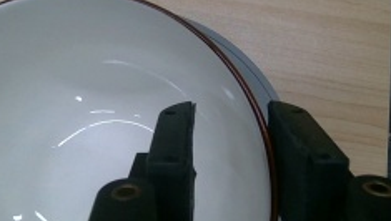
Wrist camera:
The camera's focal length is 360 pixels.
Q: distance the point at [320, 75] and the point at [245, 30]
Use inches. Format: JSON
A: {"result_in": 1.8}
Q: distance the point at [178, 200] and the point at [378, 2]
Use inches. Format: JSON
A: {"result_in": 7.2}
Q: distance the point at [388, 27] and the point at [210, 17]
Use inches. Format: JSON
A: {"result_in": 3.9}
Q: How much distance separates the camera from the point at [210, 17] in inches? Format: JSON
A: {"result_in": 7.4}
